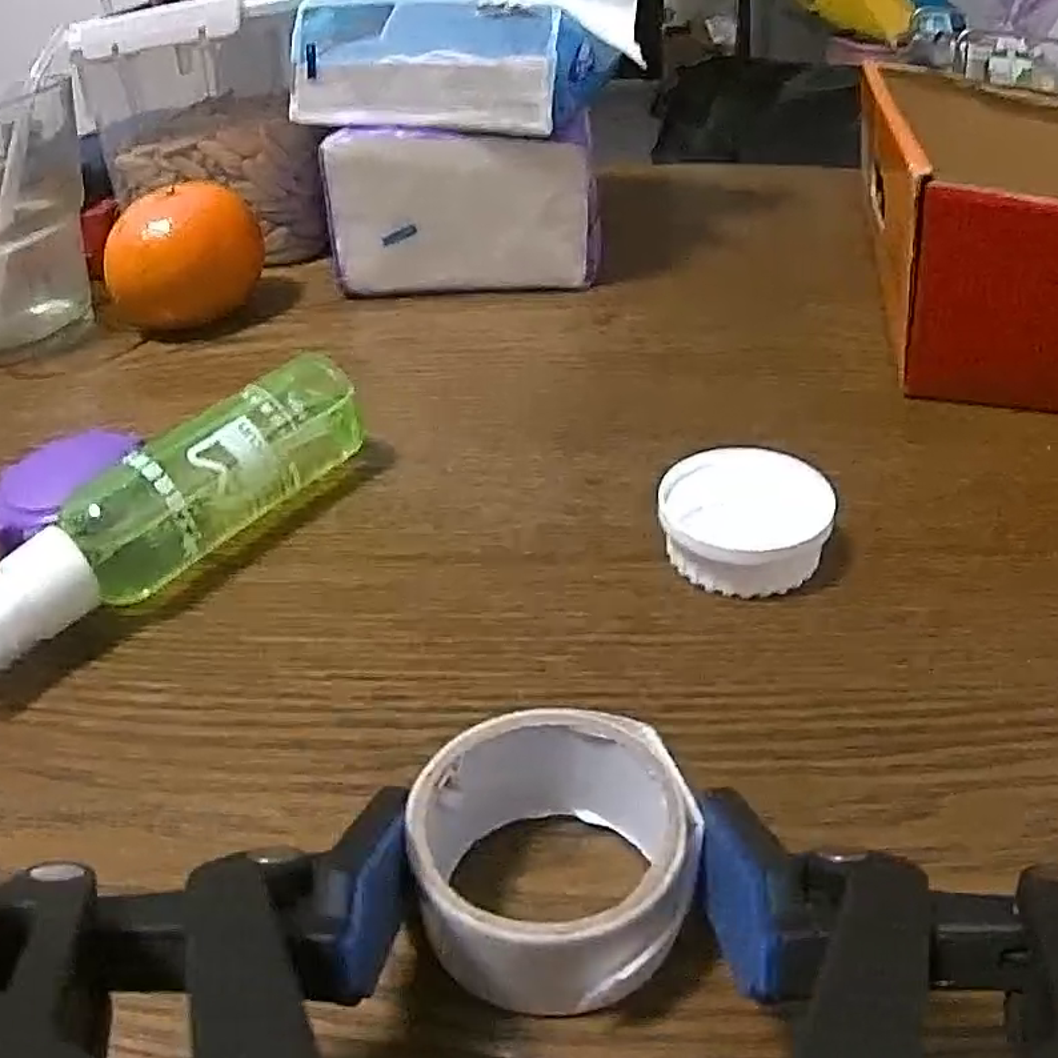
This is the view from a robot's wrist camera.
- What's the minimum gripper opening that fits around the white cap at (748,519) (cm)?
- 4.0 centimeters.
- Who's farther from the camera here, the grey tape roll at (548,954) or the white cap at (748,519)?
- The white cap.
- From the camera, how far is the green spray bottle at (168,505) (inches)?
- 8.8 inches.
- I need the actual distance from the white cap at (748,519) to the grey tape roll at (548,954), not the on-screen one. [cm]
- 12.2 centimeters.
